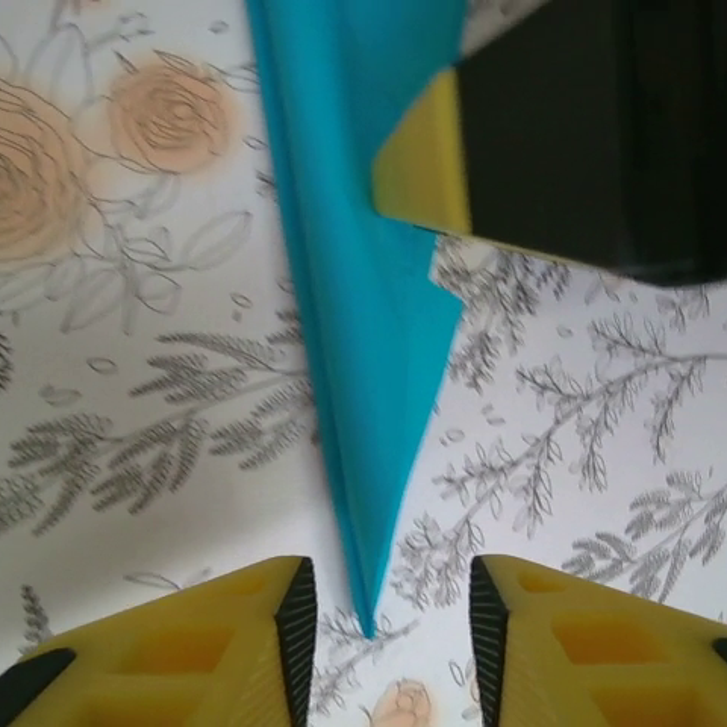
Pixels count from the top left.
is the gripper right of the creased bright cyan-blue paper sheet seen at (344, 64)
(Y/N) Y
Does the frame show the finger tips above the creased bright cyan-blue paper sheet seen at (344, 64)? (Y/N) N
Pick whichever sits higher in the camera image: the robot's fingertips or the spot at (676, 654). the robot's fingertips
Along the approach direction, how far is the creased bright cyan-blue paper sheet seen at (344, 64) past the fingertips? 102 millimetres
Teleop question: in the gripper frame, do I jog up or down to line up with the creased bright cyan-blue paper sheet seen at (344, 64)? up
